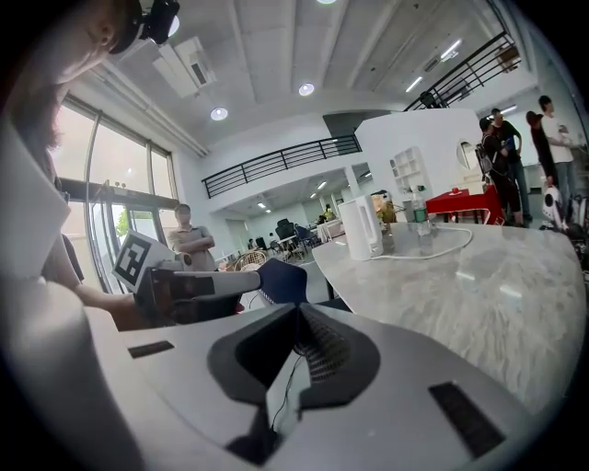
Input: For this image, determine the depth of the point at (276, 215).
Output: 20.4 ft
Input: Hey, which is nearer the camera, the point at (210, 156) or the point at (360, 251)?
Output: the point at (360, 251)
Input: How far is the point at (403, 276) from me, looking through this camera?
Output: 1.1 ft
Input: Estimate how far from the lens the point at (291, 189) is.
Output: 16.6 ft
